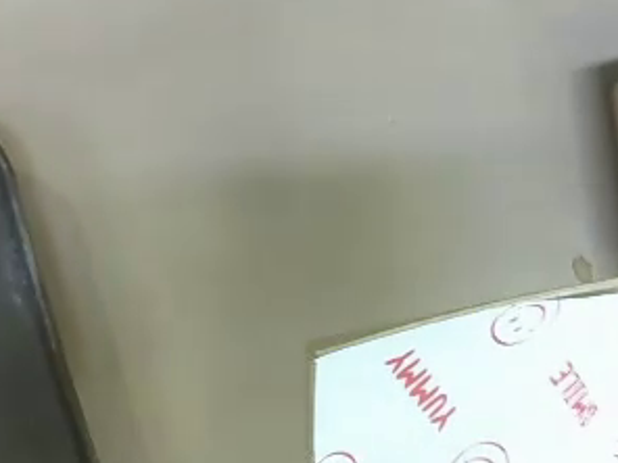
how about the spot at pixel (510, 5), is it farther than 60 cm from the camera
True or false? false
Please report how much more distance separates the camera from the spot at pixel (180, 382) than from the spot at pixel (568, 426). around 20.8 cm
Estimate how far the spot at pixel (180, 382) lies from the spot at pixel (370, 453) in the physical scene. around 23.1 cm
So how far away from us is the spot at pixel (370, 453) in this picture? around 14.0 cm
